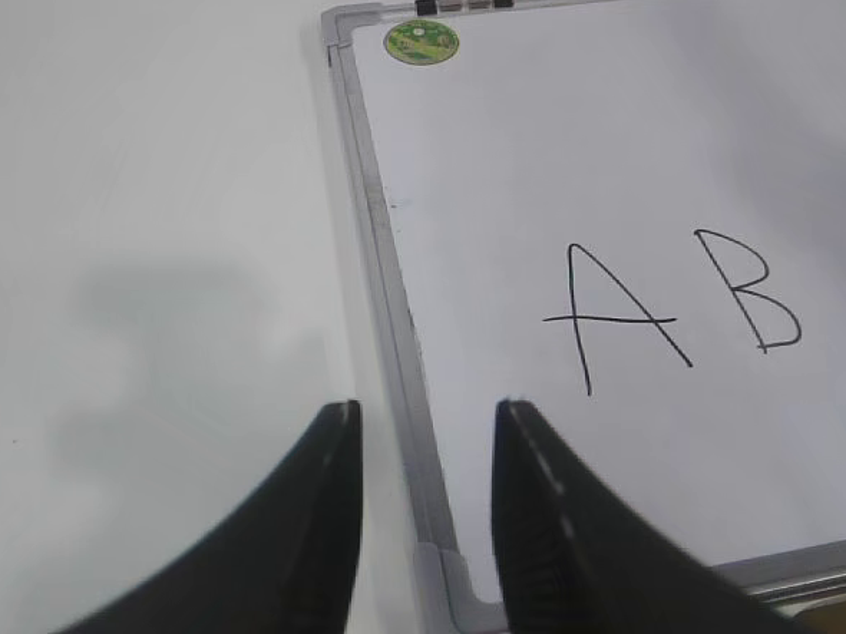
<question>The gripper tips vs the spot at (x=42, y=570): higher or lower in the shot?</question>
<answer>higher</answer>
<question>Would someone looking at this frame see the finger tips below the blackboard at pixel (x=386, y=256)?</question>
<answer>yes</answer>
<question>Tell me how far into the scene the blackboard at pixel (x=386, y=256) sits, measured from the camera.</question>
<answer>0.40 m</answer>
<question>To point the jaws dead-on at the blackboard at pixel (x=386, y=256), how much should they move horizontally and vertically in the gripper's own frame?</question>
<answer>0.02 m left, 0.06 m down</answer>
